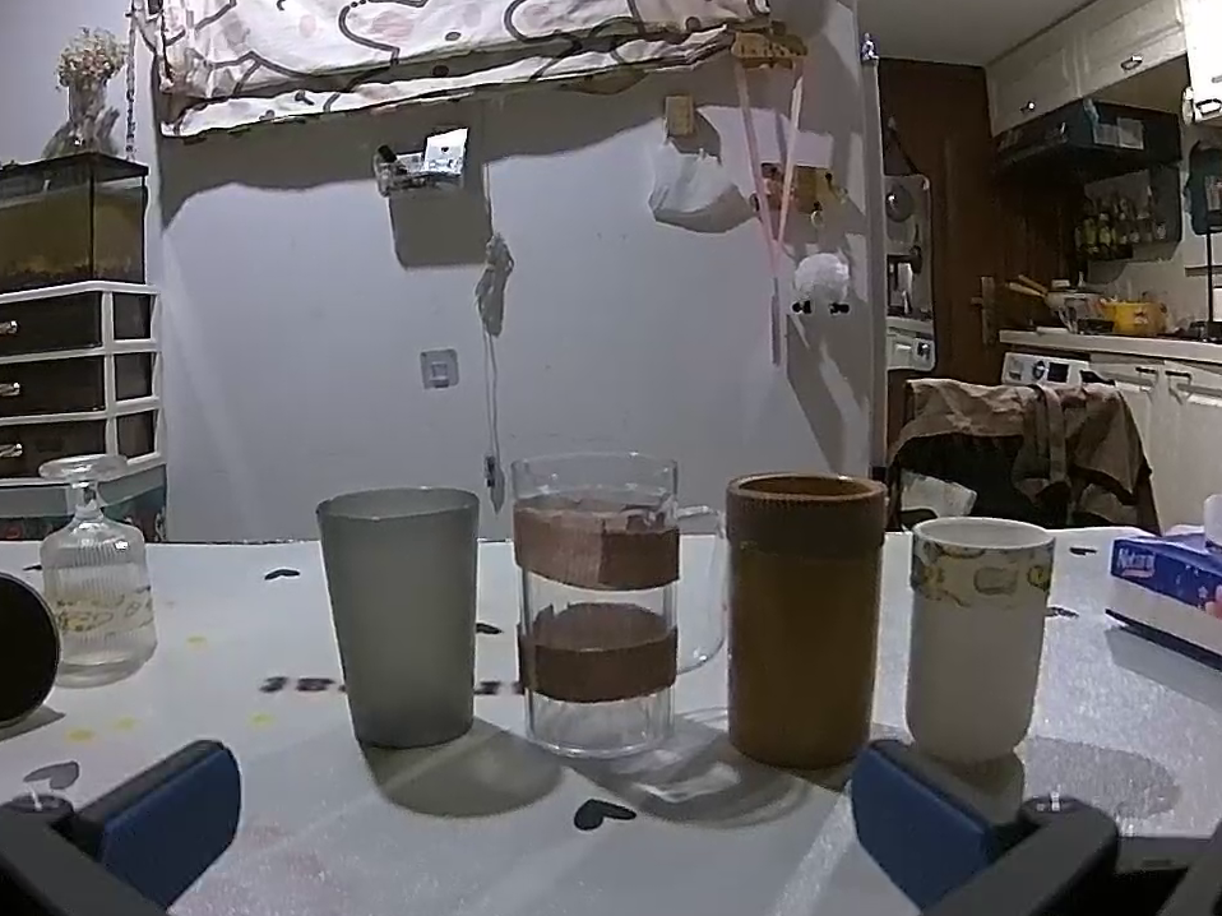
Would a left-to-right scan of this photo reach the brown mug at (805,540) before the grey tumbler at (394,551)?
no
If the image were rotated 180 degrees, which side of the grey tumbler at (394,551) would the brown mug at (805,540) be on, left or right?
left
